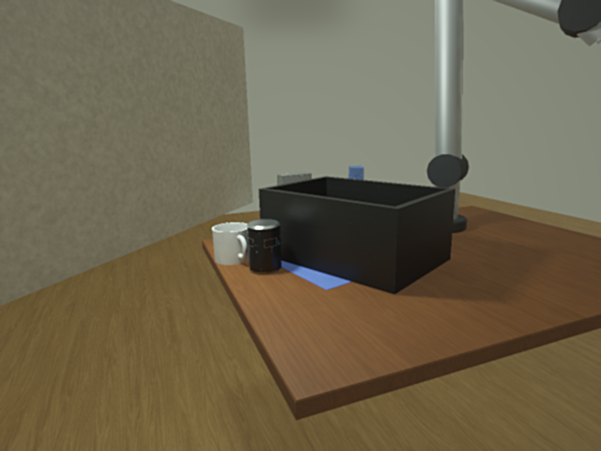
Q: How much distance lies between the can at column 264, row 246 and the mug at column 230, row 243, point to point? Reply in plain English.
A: Straight-line distance, the can at column 264, row 246 to the mug at column 230, row 243: 11.4 cm.
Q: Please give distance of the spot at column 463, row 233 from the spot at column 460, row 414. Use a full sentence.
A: The direct distance between the spot at column 463, row 233 and the spot at column 460, row 414 works out to 102.0 cm.
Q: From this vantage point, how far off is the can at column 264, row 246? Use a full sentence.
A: From the lens, the can at column 264, row 246 is about 89.0 cm away.
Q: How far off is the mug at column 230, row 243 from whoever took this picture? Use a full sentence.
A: Looking through the camera, the mug at column 230, row 243 is about 96.5 cm away.
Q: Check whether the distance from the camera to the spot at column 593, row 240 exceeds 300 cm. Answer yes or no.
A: No.
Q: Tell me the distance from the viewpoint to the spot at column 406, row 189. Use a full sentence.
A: In this image, the depth of the spot at column 406, row 189 is roughly 100.2 cm.
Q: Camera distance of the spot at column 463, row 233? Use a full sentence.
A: The spot at column 463, row 233 appears at a camera distance of 118.6 cm.
